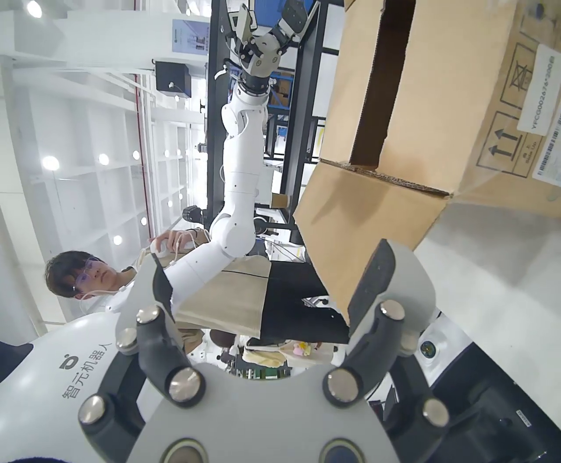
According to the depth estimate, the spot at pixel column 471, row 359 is four hundred ninety-six millimetres from the camera.
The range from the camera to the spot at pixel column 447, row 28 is one hundred thirty-seven millimetres.
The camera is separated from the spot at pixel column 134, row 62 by two thousand nine hundred five millimetres.
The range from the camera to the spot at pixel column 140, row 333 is seventy-two millimetres.
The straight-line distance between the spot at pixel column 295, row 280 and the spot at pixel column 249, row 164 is six hundred thirty-five millimetres.
